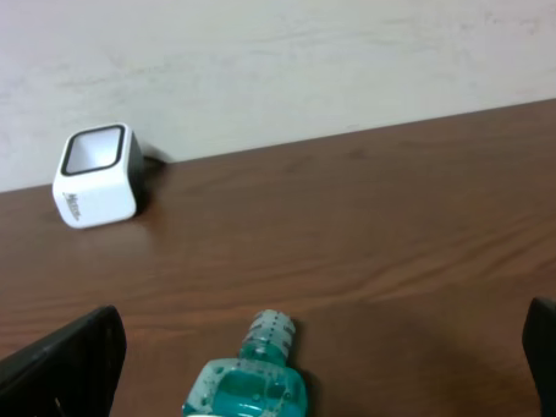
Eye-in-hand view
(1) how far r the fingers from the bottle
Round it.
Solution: 16 cm
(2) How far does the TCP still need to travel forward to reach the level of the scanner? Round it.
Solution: 34 cm
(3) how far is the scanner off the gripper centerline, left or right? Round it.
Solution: Left by 25 cm
